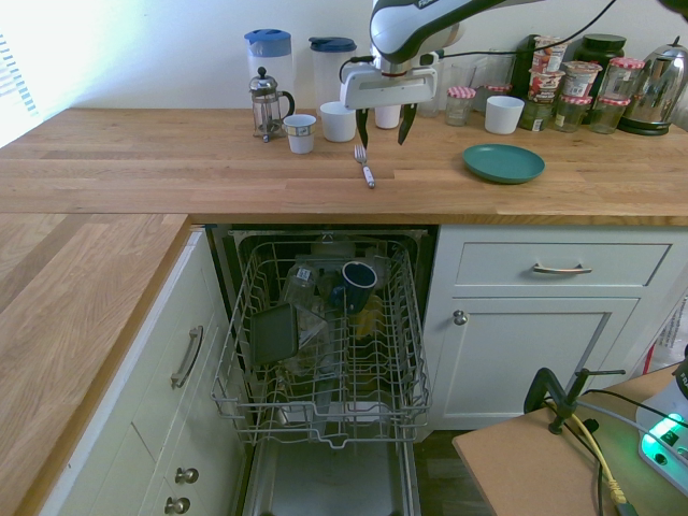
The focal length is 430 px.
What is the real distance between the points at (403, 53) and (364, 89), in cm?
18.2
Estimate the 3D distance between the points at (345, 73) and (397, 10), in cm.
20.3
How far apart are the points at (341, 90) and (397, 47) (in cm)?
21.0
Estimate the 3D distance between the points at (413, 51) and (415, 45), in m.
0.013
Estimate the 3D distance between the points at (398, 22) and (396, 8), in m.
0.019
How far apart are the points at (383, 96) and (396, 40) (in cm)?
20.7
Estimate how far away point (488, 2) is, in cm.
55.5
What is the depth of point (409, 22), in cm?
62.7
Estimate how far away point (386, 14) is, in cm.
64.2
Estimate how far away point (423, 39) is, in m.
0.643
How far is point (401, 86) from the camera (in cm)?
85.6
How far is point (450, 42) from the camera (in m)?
0.724
